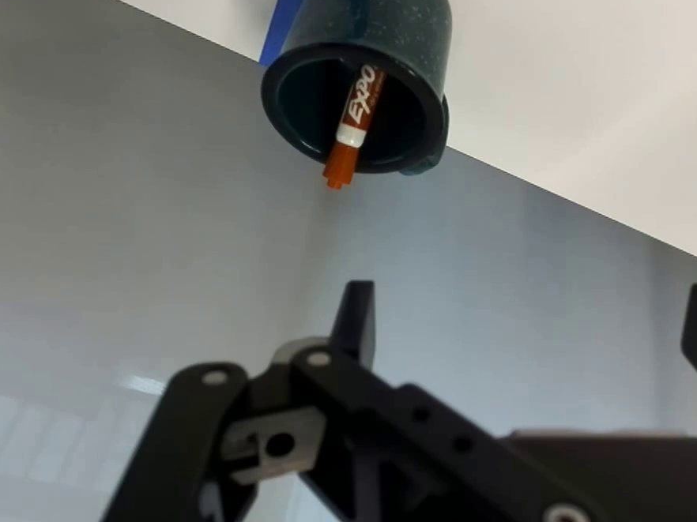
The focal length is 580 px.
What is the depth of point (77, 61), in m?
1.026
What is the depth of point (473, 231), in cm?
127.0
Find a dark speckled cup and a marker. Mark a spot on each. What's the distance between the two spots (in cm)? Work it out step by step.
Dark speckled cup: pixel (373, 19), depth ~ 31.0 cm
Marker: pixel (363, 100), depth ~ 35.1 cm
Gap in the image plane ~ 3.5 cm
Depth gap = 35.1 - 31.0 = 4.1 cm
Distance = sqrt(gap in the image plane**2 + depth gap**2) = sqrt(3.5**2 + 4.1**2) = 5.4 cm
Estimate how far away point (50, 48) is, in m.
1.012
